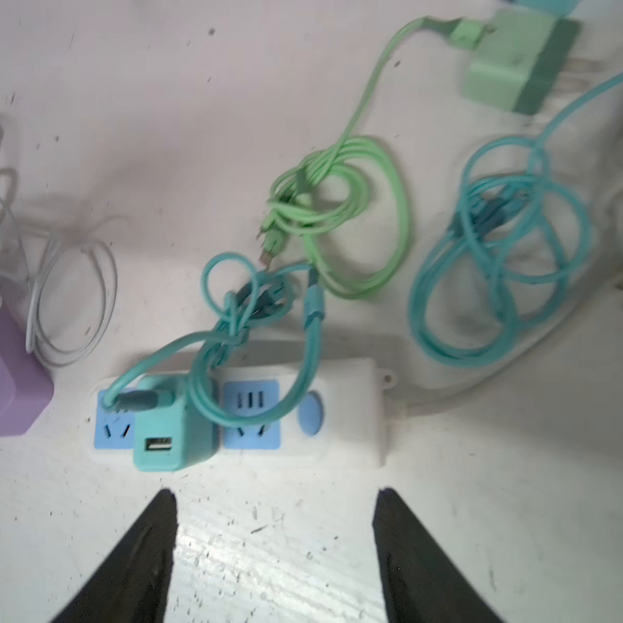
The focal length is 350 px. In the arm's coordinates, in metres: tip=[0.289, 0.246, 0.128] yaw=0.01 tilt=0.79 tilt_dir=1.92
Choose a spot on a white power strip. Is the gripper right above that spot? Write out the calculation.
White power strip: pixel (349, 383)
Going straight down, the gripper lands at: (329, 460)
Gap right in the picture ≈ 0.012 m
Gap up in the picture ≈ 0.035 m
Picture right, in the arm's axes = (cos(yaw), sin(yaw)) = (cos(0.01), sin(0.01)) = (1.000, 0.010)
Picture up, in the arm's axes = (-sin(yaw), cos(yaw)) = (-0.010, 1.000)
Move = gap right × picture right + gap up × picture up = 0.012 × (1.000, 0.010) + 0.035 × (-0.010, 1.000) = (0.012, 0.035) m
New position = tip + move = (0.289, 0.246) + (0.012, 0.035) = (0.301, 0.281) m
Length of the move = √(0.012² + 0.035²) = 0.037 m
Lined up (within 0.02 m)? 0.037 ≥ 0.02, so no
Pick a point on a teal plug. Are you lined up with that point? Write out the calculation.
Teal plug: pixel (173, 433)
Going straight down, the gripper lands at: (329, 460)
Gap right in the picture ≈ -0.062 m
Gap up in the picture ≈ 0.014 m
Picture right, in the arm's axes = (cos(yaw), sin(yaw)) = (cos(0.01), sin(0.01)) = (1.000, 0.010)
Picture up, in the arm's axes = (-sin(yaw), cos(yaw)) = (-0.010, 1.000)
Move = gap right × picture right + gap up × picture up = -0.062 × (1.000, 0.010) + 0.014 × (-0.010, 1.000) = (-0.062, 0.013) m
New position = tip + move = (0.289, 0.246) + (-0.062, 0.013) = (0.227, 0.259) m
Length of the move = √((-0.062)² + 0.013²) = 0.063 m
Lined up (within 0.02 m)? 0.063 ≥ 0.02, so no
